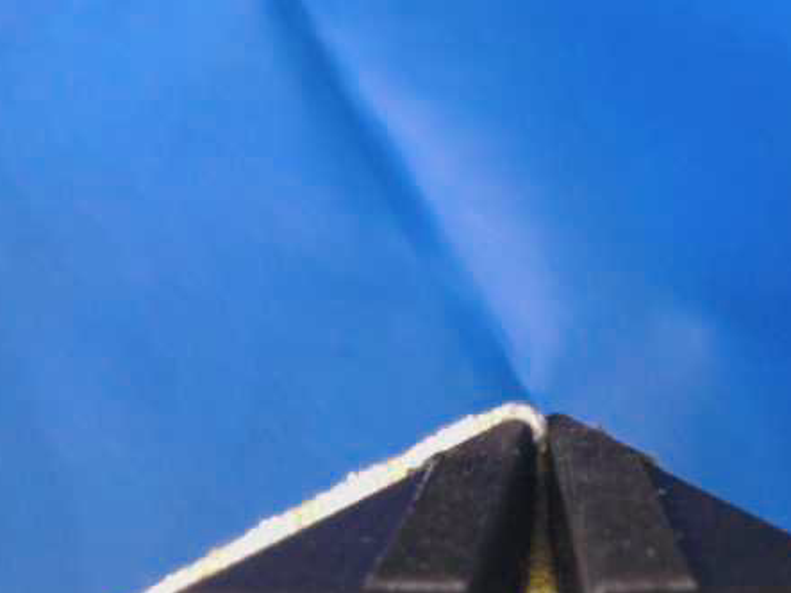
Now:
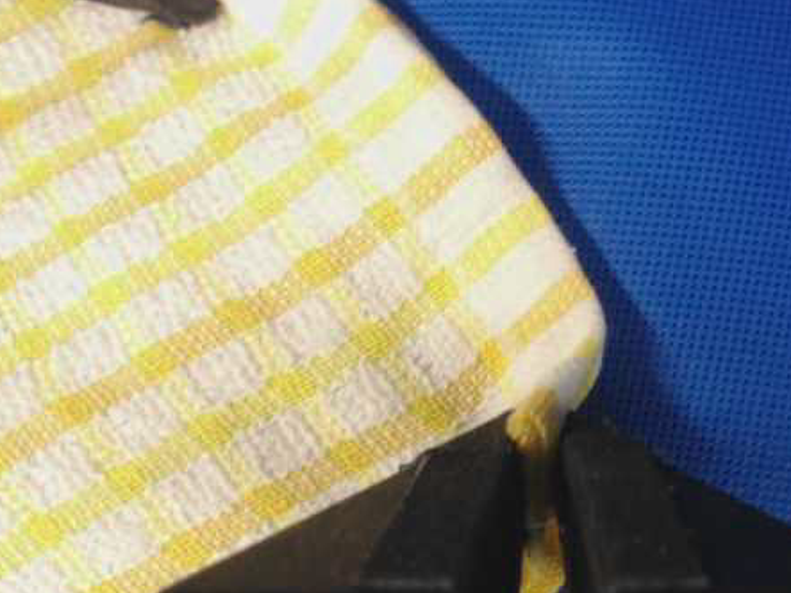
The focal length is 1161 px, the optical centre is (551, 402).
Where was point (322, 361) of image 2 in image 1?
hidden
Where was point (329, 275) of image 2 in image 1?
hidden
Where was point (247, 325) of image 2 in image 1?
hidden
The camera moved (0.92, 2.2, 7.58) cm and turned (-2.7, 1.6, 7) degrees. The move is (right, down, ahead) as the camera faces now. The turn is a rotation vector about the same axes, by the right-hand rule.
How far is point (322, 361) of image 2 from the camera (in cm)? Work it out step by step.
Match in image 1: hidden, so can't triangulate
Depth by eye ≈ 17.2 cm
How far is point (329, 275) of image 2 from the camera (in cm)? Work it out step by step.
Match in image 1: hidden, so can't triangulate
Depth by eye ≈ 17.5 cm
